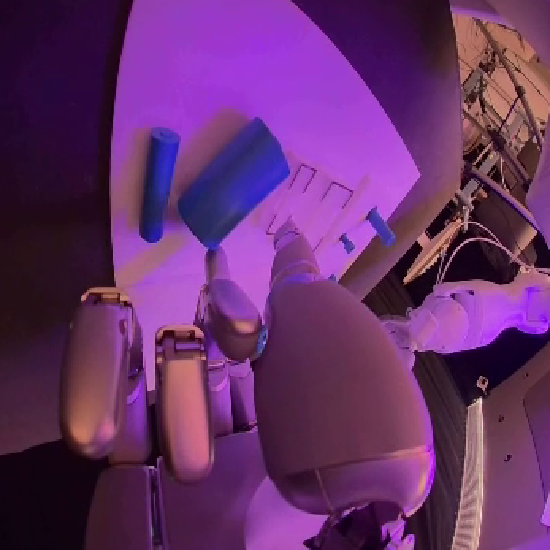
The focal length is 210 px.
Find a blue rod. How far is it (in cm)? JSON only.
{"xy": [157, 184], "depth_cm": 9.4}
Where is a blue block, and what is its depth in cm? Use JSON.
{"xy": [232, 181], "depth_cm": 10.1}
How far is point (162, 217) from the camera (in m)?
0.110
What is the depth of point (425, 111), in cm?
16.7
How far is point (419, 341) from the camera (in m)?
0.348
